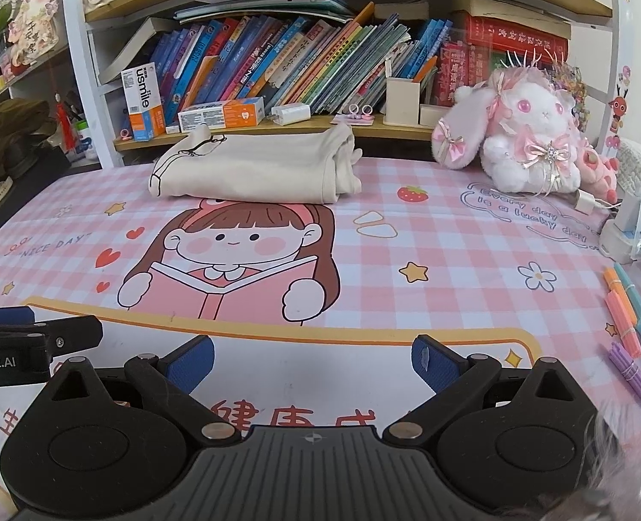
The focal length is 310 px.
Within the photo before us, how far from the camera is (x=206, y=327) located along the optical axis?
0.742 feet

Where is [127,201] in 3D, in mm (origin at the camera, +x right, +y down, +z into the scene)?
(-282, -88, 401)

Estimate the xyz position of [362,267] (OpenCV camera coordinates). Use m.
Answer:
(0.036, 0.006, 0.272)

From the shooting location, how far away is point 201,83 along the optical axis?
490mm

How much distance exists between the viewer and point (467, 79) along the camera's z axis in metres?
0.406

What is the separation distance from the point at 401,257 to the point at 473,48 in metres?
0.386

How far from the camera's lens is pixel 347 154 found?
1.168 feet

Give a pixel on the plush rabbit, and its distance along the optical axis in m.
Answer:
[523,148], 0.330 m

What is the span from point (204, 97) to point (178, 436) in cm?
59.6

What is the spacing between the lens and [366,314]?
0.763 ft

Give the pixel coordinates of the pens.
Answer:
[625, 319]

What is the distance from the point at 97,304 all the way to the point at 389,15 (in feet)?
1.948

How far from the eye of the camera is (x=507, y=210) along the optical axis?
33.8cm

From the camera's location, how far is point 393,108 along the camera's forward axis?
1.448 ft

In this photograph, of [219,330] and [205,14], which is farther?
[205,14]

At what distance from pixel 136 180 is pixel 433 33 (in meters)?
0.544

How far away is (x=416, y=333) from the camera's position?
0.712 ft

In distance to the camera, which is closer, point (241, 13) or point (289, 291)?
point (289, 291)

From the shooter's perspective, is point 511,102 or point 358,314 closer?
point 358,314
